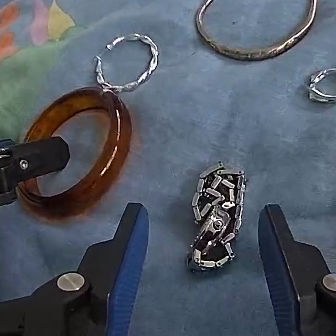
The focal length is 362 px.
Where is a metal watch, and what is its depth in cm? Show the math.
Position in the image: (218, 225)
Opposite edges: (193, 216), (242, 221)
Apparent size = sqrt((242 - 193)^2 + (221 - 216)^2) = 49 px
True size: about 1.9 cm
Distance from the camera = focal length * true size / apparent size = 362 * 1.9 / 49 = 14.0 cm
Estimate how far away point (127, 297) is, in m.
0.082
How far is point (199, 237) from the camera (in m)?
0.127
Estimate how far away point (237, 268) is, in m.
0.118
